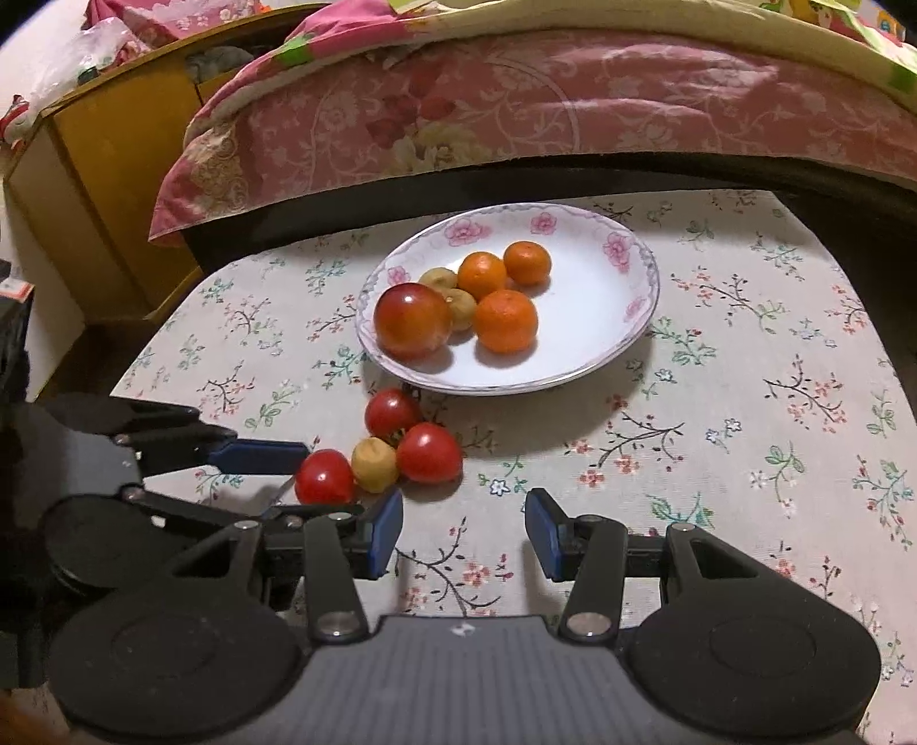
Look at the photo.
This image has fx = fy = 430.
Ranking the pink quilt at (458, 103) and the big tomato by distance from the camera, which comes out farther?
It would be the pink quilt.
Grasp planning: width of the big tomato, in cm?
I'd say 4.3 cm.
